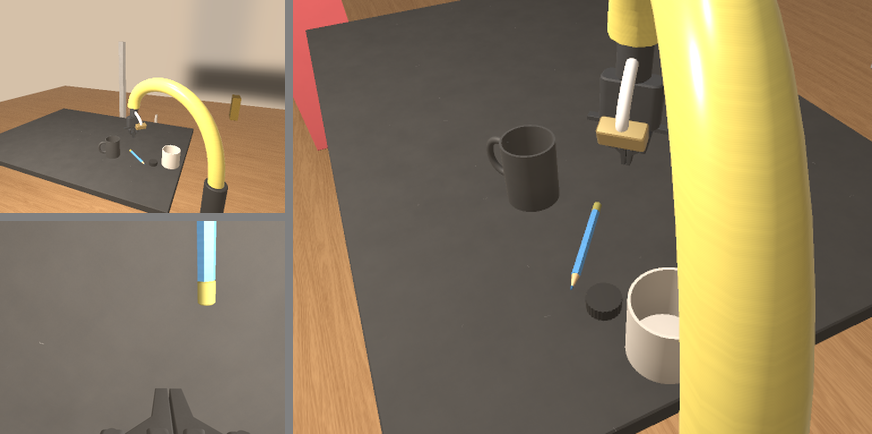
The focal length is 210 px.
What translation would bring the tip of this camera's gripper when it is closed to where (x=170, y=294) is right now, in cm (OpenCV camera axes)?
(0.7, -5.3, 4.6)

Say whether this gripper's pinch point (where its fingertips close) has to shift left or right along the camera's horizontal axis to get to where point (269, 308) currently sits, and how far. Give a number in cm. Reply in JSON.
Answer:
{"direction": "right", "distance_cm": 7.5}

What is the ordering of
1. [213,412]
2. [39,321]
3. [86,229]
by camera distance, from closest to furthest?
[86,229], [39,321], [213,412]

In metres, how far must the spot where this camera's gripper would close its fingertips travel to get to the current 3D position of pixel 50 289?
0.101

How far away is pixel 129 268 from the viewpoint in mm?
134

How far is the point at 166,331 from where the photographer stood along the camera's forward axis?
0.150 m

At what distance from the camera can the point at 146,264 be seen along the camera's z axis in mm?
133

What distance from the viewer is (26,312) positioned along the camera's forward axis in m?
0.144

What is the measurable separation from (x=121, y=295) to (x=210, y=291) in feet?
0.182

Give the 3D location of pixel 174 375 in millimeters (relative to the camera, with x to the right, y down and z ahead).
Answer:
(24, 36, 163)

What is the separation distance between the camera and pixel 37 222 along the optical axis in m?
0.125

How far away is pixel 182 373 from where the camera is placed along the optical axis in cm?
16.2

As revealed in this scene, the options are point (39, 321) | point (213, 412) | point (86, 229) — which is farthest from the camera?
point (213, 412)

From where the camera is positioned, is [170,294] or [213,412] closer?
[170,294]

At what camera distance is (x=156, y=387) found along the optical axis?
0.546 feet

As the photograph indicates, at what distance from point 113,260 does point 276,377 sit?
0.486ft

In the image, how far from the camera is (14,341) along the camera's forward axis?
0.152 meters

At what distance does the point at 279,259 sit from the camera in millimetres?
133

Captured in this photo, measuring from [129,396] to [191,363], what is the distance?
5.5cm

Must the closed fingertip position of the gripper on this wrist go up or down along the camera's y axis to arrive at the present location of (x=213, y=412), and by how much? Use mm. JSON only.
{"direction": "down", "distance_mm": 38}

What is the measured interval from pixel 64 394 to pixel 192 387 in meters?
0.100

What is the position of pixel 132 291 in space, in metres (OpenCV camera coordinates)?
(-0.007, -0.024, 0.140)

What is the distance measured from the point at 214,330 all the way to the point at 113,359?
0.075m

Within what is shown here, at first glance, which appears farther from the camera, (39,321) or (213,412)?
(213,412)

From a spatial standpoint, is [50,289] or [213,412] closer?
[50,289]

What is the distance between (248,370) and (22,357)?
0.550ft

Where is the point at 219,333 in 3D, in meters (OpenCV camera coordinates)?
(0.054, 0.004, 0.151)
